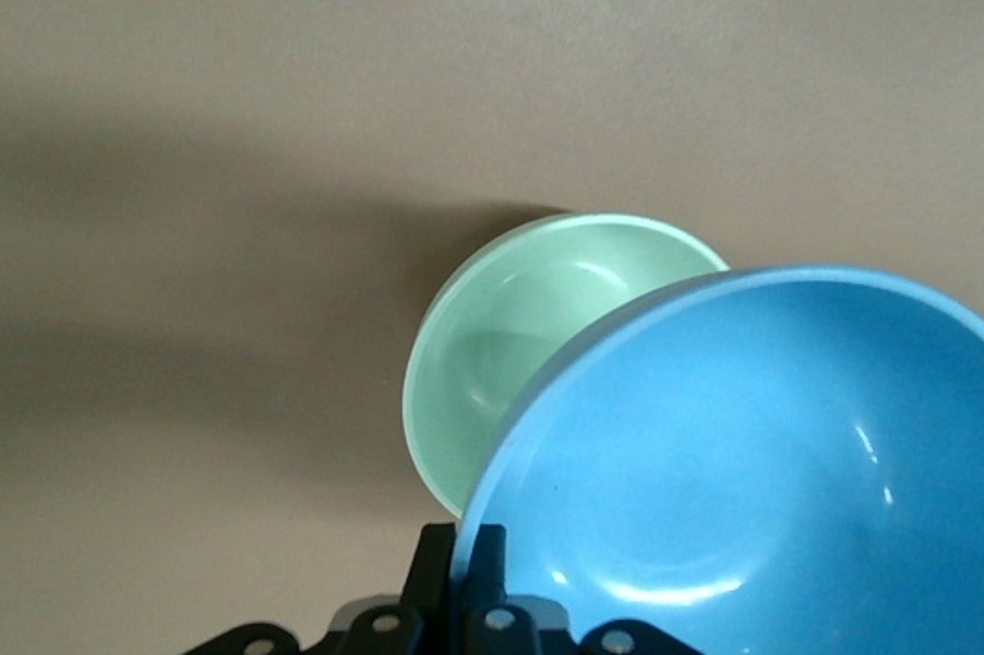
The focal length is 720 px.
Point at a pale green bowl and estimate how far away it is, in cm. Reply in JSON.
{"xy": [562, 270], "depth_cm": 28.0}
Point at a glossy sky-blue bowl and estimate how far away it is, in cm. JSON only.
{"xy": [800, 467], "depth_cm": 18.1}
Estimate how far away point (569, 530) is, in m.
0.18
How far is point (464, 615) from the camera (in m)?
0.12
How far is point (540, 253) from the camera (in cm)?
26.9
